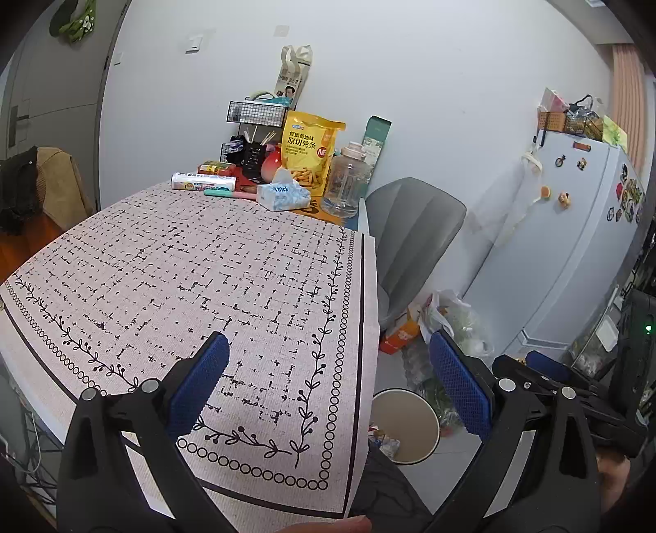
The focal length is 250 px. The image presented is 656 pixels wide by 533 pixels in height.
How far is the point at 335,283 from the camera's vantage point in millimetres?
464

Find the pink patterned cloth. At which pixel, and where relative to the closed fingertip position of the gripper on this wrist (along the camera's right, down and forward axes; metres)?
(185, 279), offset (-0.228, -0.008, 0.226)

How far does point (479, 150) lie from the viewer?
3.060 ft

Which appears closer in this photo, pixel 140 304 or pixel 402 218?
pixel 140 304

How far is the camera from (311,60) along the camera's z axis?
82.5 centimetres

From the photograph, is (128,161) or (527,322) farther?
(128,161)

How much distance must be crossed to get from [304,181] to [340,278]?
1.517 ft

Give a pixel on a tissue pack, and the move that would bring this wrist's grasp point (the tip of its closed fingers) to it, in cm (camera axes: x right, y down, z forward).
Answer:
(283, 196), offset (-12.0, -21.5, 52.9)

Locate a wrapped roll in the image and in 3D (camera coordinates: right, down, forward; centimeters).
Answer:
[203, 181], at (-36.2, -23.9, 64.4)

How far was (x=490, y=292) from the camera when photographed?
1052 mm

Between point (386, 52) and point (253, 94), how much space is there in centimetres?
61.1

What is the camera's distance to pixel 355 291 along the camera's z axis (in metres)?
0.463

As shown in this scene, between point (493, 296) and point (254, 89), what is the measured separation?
1499 mm

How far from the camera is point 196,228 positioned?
49.1cm

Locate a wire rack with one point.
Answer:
[256,117]

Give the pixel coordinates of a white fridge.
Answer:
(574, 230)

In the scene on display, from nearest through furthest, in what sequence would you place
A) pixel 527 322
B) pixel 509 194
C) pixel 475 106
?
pixel 527 322 < pixel 475 106 < pixel 509 194

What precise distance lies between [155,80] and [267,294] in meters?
1.507

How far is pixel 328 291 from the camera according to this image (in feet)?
1.443

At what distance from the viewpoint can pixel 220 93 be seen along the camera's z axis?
3.113 ft

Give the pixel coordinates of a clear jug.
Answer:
(345,181)

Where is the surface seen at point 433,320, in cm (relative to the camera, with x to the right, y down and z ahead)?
(49.5, 27.2, 109.1)

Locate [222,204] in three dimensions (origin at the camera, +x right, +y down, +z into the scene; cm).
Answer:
(-28.1, -15.5, 62.1)
